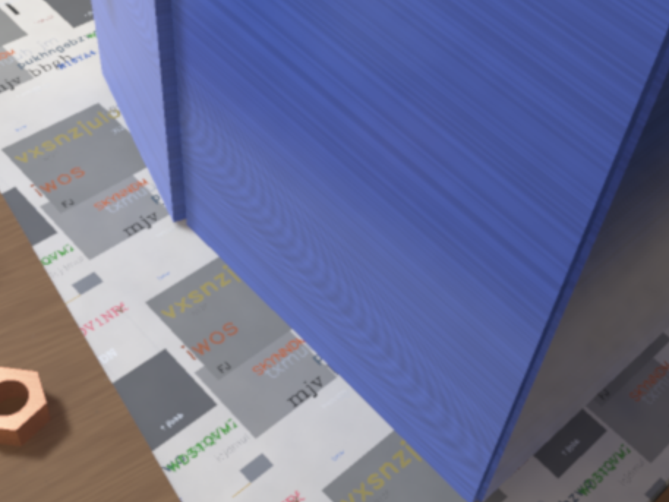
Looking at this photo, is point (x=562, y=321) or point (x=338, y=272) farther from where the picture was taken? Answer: That would be point (x=338, y=272).
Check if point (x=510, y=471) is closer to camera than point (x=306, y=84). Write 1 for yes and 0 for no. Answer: 0
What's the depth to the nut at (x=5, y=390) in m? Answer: The camera is 0.610 meters from the nut at (x=5, y=390).
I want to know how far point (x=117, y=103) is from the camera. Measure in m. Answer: About 0.769 meters from the camera.
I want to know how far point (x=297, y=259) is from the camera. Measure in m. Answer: Looks like 0.602 meters.
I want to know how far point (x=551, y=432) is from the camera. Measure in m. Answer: Approximately 0.611 meters.
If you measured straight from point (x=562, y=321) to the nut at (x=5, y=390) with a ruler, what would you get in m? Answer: About 0.345 meters.
